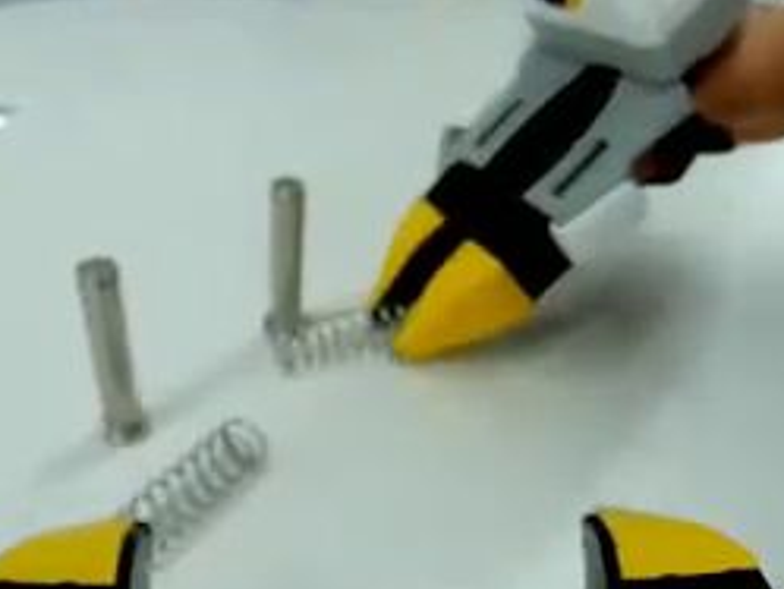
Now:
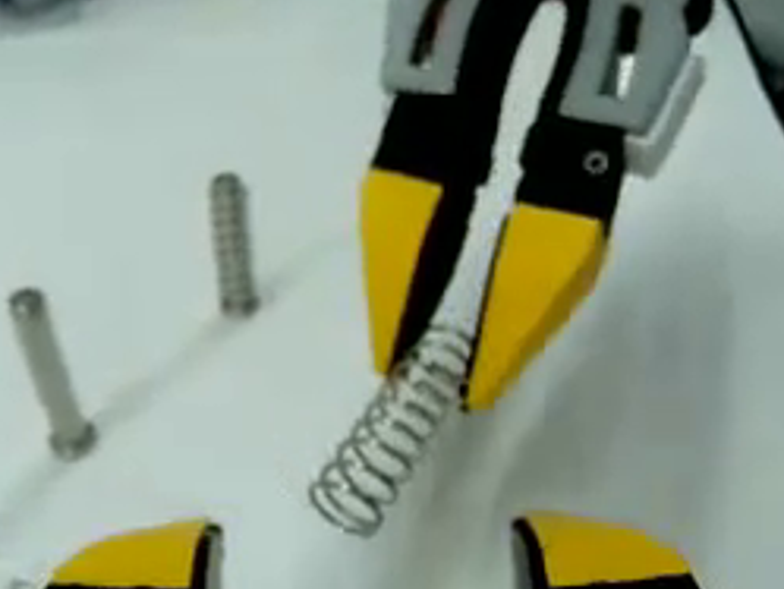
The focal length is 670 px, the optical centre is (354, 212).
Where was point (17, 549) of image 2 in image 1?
[224, 404]
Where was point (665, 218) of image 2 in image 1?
out of view
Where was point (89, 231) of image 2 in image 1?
[300, 167]
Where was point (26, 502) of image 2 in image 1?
[236, 368]
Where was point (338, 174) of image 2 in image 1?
hidden
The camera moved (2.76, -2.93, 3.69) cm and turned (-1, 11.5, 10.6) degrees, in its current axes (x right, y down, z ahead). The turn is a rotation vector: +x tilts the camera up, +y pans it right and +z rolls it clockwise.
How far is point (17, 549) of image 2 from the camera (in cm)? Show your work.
In image 1: (224, 404)
Lens distortion: too large to triangulate
Depth ≈ 15.9 cm
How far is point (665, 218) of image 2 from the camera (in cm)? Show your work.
In image 1: out of view, so can't triangulate
Depth ≈ 34.1 cm
